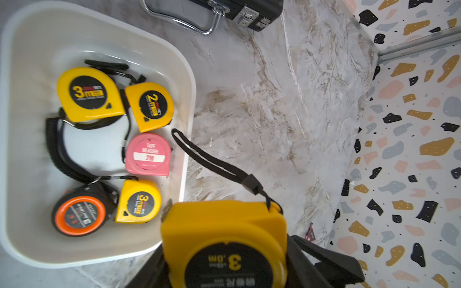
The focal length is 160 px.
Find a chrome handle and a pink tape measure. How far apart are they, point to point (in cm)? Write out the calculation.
Chrome handle: pixel (191, 26), depth ~ 24.7 cm
Pink tape measure: pixel (149, 149), depth ~ 23.1 cm
Offset in the image plane ~ 18.5 cm
Depth offset = 24.7 - 23.1 = 1.6 cm
Straight-line distance = sqrt(offset in the image plane**2 + depth offset**2) = sqrt(18.5**2 + 1.6**2) = 18.6 cm
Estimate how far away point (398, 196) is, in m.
0.46
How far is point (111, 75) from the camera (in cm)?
21.7
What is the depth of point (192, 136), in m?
0.28
